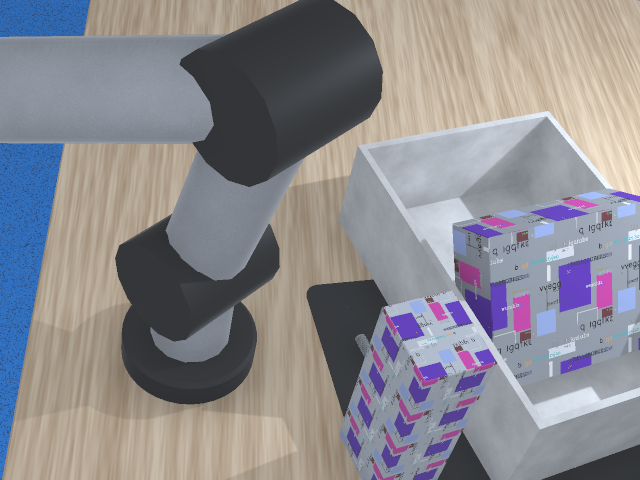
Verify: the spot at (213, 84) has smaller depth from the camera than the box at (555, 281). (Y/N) Y
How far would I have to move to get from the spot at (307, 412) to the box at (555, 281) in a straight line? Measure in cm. ~28.2 cm
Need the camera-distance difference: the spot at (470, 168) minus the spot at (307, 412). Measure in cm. ~20.9 cm
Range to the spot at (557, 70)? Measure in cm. ~147.1 cm
